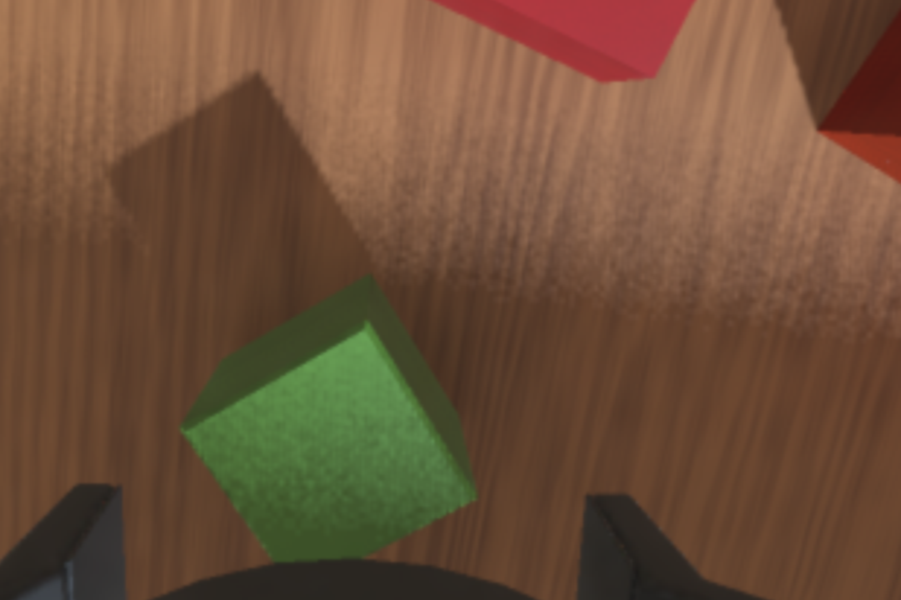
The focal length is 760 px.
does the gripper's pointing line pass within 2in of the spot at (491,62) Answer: no
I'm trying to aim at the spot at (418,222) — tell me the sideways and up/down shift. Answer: right by 0.6in; up by 1.4in
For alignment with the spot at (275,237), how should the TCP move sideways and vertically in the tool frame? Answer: left by 0.8in; up by 1.2in
